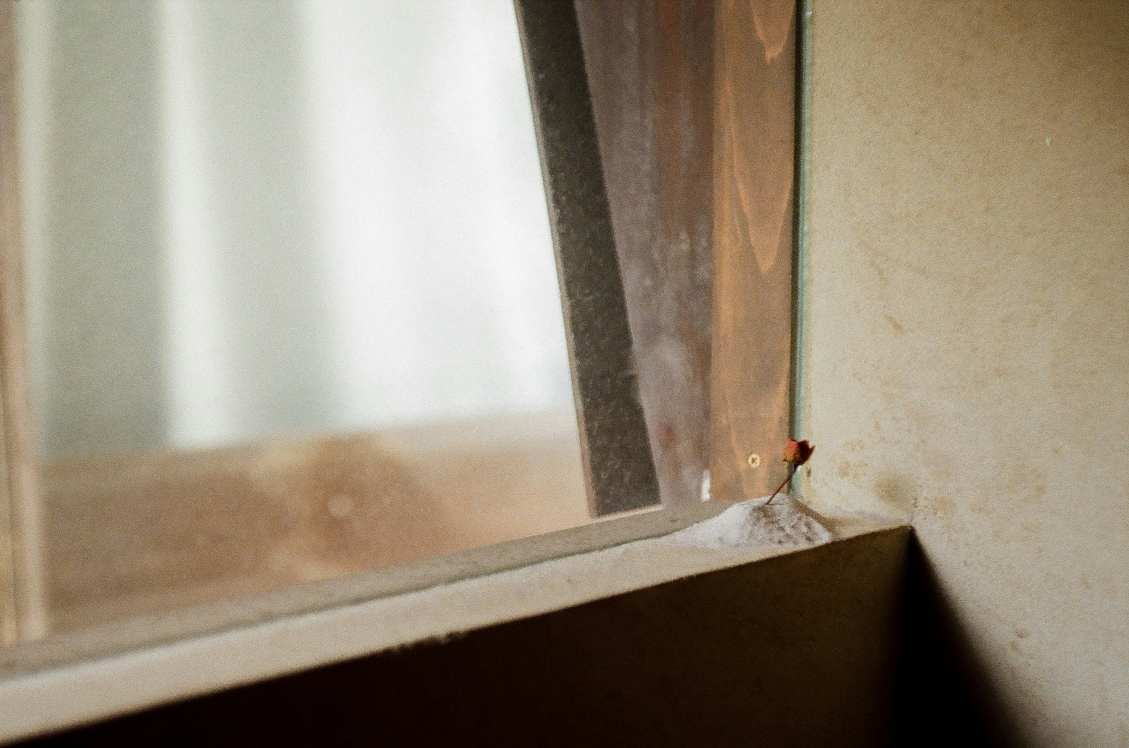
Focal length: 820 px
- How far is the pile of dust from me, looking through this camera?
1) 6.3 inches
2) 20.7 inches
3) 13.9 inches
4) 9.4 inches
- 2
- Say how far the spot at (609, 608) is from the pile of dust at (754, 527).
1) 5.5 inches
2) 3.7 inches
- 1
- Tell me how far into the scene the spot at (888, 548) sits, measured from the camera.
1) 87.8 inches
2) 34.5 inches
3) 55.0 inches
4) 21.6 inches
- 4
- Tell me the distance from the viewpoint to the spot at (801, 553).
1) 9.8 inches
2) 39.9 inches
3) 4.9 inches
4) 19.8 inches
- 4
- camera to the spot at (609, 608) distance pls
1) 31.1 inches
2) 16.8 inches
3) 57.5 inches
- 2
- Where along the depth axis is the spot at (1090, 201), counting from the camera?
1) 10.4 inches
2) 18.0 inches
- 2
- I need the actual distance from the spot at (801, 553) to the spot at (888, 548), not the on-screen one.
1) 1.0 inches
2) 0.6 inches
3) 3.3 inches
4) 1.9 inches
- 3
